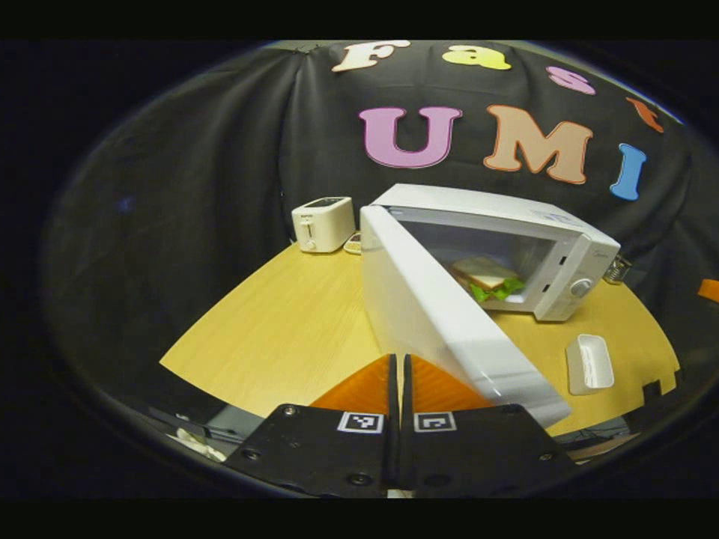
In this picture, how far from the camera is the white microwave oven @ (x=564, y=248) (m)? It's roughly 0.271 m from the lens.
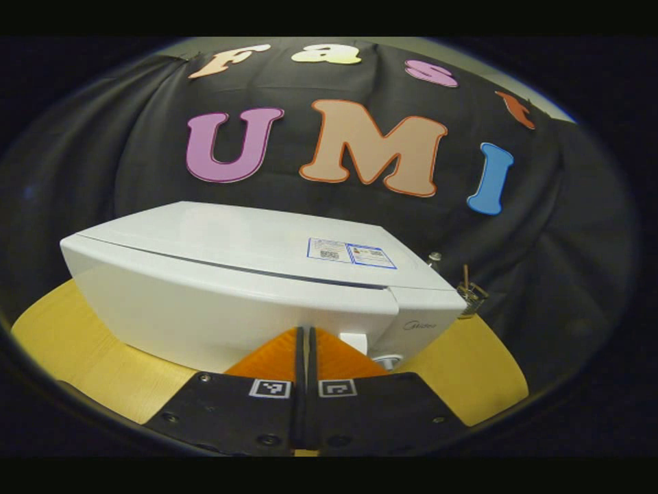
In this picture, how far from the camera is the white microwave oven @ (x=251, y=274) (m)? It's roughly 0.139 m from the lens.
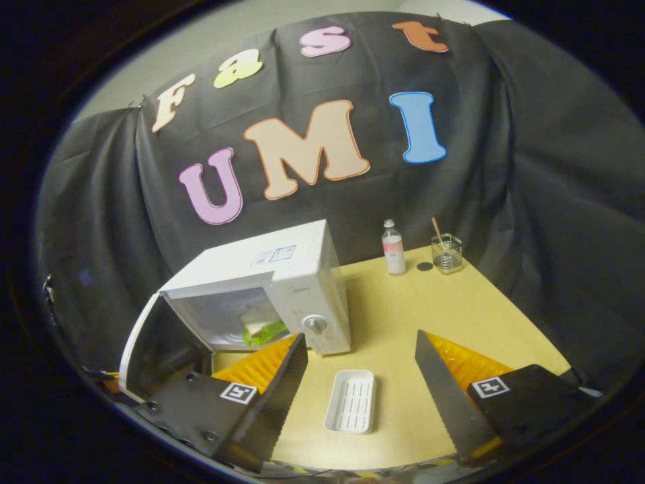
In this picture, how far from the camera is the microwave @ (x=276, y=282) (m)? It's roughly 0.337 m from the lens.
